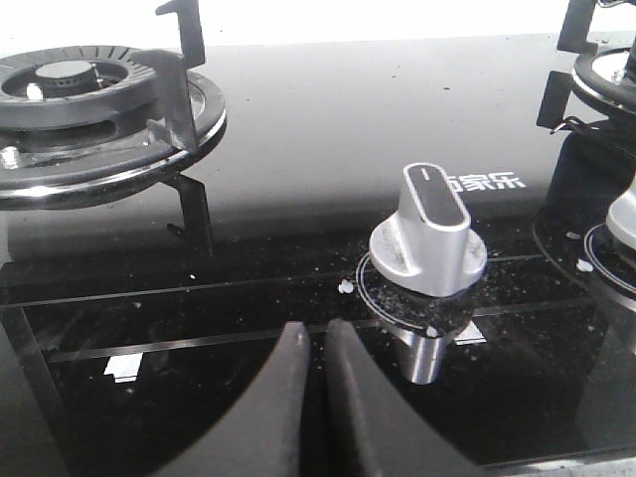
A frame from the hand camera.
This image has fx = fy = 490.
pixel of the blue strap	Not in frame
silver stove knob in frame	Yes
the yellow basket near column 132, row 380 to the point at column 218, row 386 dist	Not visible
